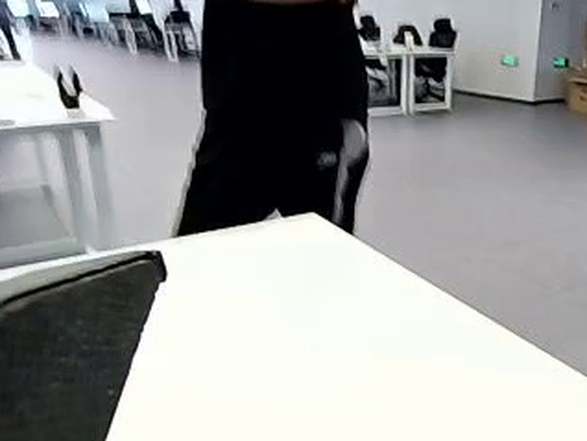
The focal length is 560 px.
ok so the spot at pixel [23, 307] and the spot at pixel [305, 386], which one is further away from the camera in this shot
The spot at pixel [305, 386]
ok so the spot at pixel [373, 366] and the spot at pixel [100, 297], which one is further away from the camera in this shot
The spot at pixel [373, 366]
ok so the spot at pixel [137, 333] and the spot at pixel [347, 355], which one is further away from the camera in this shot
The spot at pixel [347, 355]
